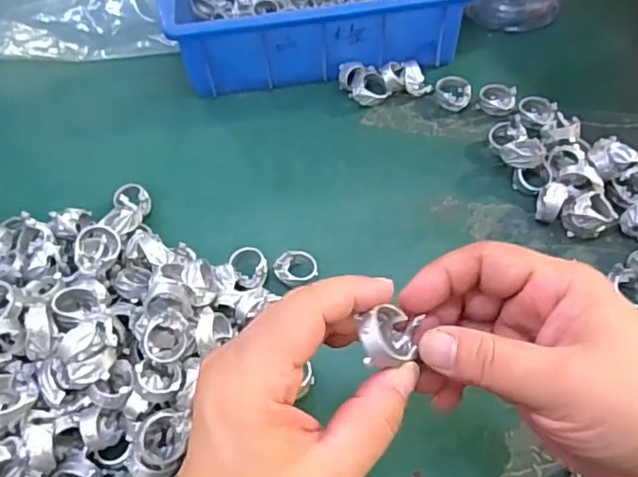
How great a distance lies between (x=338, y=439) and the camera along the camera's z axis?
0.682 feet

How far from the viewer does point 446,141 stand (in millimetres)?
428

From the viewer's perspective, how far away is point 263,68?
0.45 metres

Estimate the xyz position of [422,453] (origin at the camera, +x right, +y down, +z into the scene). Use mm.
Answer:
(54, 114, 302)

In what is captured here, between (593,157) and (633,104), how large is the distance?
95 millimetres

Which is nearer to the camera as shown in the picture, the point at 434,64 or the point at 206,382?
the point at 206,382

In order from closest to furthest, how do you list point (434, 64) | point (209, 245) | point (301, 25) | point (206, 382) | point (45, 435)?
point (206, 382) < point (45, 435) < point (209, 245) < point (301, 25) < point (434, 64)

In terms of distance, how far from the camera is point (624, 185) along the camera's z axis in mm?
382

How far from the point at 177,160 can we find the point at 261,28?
118 millimetres

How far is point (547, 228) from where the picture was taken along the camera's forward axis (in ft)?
1.25

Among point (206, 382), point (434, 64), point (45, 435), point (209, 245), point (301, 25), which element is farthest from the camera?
point (434, 64)

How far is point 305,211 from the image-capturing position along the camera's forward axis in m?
0.40

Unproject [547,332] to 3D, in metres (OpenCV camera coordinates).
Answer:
(0.088, 0.036, 0.221)

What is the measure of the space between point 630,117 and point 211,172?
0.32 m

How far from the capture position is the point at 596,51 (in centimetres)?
48.3

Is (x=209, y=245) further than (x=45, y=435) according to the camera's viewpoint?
Yes

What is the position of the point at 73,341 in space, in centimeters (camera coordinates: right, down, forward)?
(-12.3, 5.1, 28.2)

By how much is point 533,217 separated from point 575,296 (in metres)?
0.18

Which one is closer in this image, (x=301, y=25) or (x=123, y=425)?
(x=123, y=425)

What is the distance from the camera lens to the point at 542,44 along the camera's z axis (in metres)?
0.49

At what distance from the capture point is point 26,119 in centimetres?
48.3

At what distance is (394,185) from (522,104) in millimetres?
121

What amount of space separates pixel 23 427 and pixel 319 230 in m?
0.21
